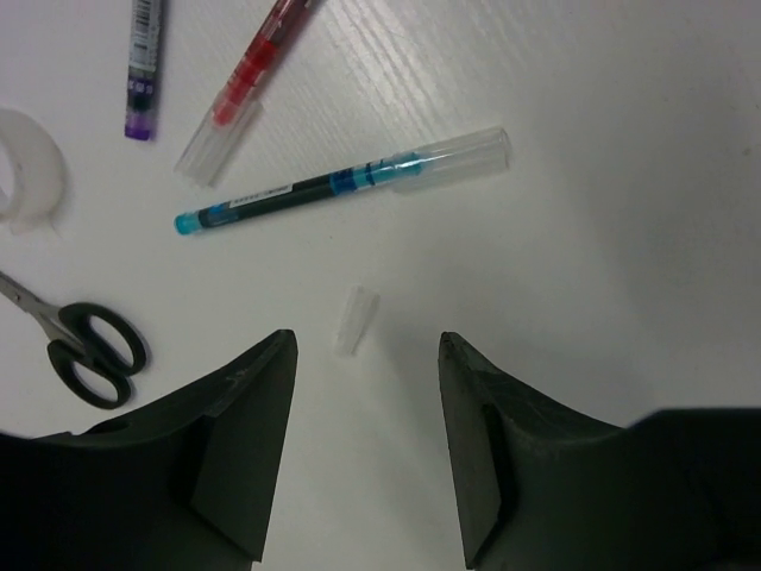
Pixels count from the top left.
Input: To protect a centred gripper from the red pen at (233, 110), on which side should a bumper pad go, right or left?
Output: left
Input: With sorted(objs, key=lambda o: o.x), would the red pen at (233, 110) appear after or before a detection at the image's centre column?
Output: before
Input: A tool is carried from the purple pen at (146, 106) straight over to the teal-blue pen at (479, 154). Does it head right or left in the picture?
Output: right
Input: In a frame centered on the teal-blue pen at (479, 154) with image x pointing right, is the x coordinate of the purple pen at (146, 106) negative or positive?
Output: negative
